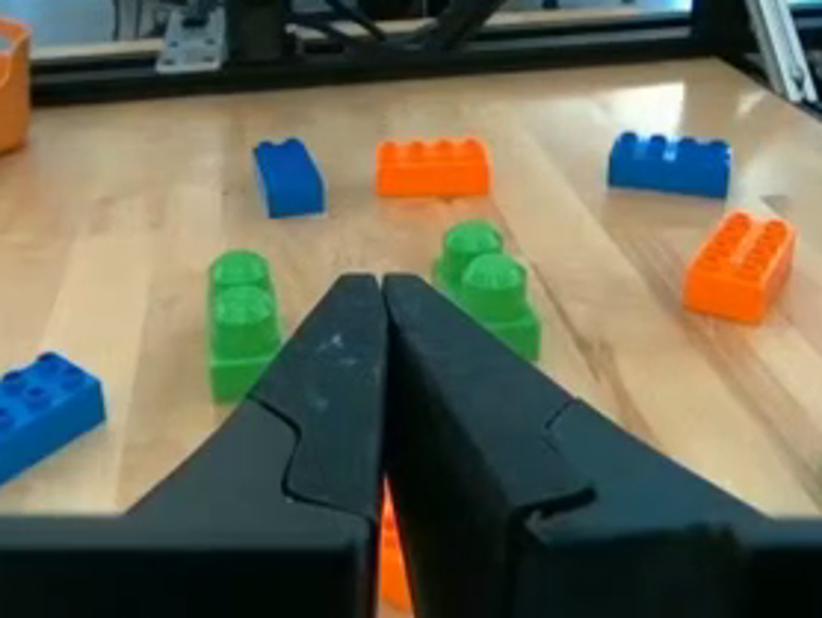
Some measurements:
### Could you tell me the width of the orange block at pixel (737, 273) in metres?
It's about 0.039 m across.

